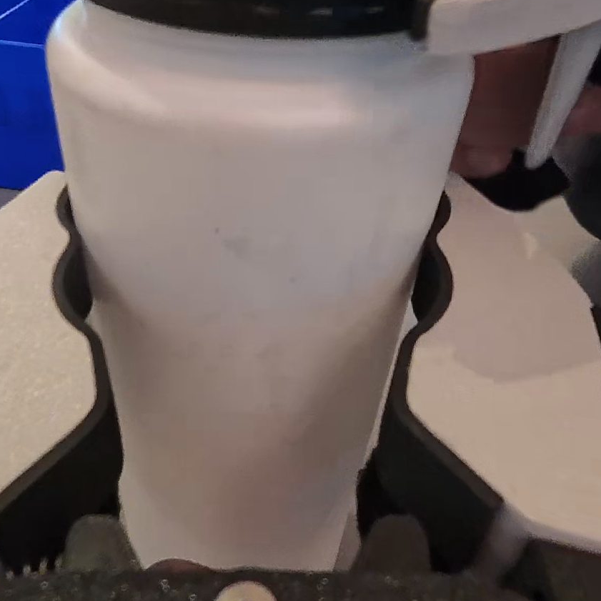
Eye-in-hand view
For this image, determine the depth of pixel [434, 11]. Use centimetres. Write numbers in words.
six centimetres
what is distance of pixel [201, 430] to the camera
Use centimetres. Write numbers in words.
eleven centimetres
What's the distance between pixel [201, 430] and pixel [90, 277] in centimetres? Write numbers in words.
four centimetres
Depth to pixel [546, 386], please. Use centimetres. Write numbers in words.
eight centimetres
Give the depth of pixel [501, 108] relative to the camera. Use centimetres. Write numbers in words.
sixteen centimetres
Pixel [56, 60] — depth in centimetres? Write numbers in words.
eight centimetres
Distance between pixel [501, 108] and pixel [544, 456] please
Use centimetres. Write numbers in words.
eleven centimetres
